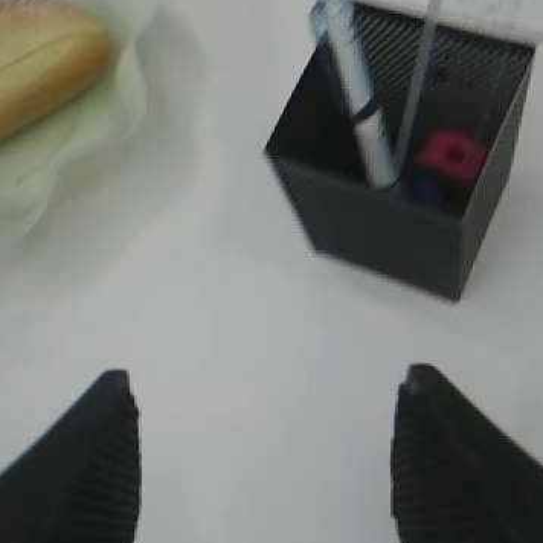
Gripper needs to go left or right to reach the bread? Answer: left
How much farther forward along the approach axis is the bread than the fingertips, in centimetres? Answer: 27.1
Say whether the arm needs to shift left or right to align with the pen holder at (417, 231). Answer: right
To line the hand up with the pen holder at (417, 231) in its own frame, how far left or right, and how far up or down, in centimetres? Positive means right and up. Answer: [5.7, -3.5]
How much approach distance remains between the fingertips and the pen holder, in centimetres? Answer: 13.8
